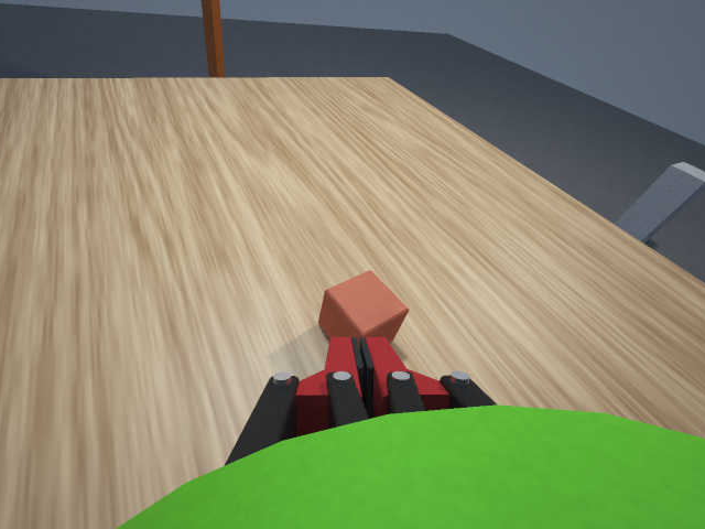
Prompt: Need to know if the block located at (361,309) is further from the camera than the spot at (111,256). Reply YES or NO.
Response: NO

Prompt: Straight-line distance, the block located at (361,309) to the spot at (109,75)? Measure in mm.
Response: About 2814 millimetres apart.

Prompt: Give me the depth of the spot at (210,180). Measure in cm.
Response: Approximately 34.2 centimetres.

